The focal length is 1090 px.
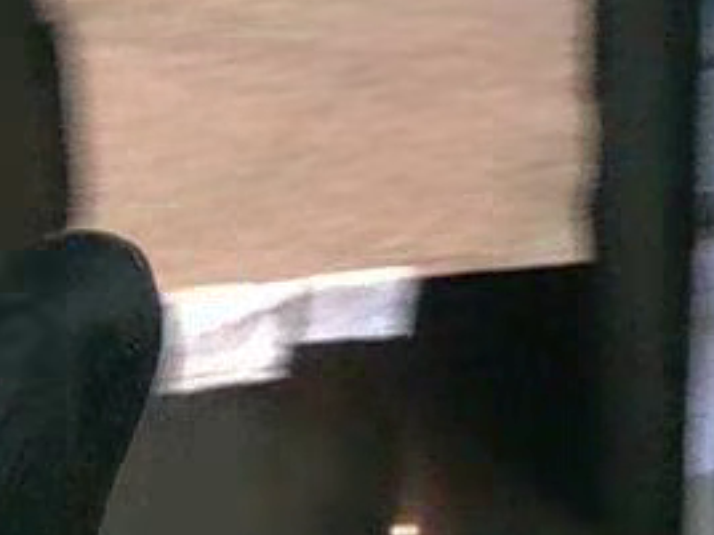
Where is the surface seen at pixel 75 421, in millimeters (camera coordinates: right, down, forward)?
(-20, 11, 82)

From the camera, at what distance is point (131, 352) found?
0.095 m

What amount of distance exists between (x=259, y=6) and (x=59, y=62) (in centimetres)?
9.9

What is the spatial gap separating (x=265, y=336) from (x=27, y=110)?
0.169 m

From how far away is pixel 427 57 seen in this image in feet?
1.756

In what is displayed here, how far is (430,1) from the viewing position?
1.720 feet

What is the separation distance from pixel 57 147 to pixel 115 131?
0.034 metres

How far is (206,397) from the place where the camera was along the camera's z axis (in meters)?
0.616

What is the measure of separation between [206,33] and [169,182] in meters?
0.078

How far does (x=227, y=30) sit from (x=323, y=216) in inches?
4.26

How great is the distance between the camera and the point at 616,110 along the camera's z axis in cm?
57.9

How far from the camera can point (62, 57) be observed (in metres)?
0.517

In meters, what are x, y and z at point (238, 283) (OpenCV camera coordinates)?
(-0.061, 0.007, 0.570)

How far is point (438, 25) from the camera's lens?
530 mm

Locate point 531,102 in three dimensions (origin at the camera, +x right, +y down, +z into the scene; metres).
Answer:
(0.091, -0.086, 0.558)

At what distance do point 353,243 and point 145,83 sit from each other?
134 mm

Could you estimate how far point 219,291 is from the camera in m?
0.572

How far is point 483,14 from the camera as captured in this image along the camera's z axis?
1.747 feet
